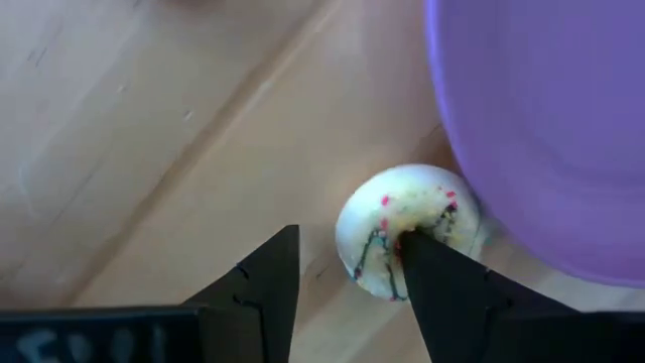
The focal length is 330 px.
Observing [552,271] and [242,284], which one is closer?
[242,284]

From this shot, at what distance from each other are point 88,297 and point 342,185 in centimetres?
9.7

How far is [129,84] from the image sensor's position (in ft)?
0.32

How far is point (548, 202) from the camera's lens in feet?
0.38

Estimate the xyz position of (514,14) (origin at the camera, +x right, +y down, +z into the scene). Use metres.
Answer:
(0.062, -0.056, 0.106)

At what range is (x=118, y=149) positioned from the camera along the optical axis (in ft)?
0.33

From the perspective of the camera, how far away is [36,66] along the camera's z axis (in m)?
0.09

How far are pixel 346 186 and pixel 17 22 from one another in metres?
0.10

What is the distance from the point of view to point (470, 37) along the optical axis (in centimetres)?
9.8

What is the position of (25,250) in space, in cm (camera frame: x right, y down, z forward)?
(-9.7, 2.1, 10.4)

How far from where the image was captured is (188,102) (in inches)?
3.99

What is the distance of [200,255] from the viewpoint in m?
0.12

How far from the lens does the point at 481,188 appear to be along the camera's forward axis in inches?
4.14

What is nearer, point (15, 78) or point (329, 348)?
point (15, 78)

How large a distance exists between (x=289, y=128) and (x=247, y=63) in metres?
0.02

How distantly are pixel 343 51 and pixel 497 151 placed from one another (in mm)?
61

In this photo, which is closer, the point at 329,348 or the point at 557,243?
the point at 557,243

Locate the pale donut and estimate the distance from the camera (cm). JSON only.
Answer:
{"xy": [393, 207], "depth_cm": 10.7}
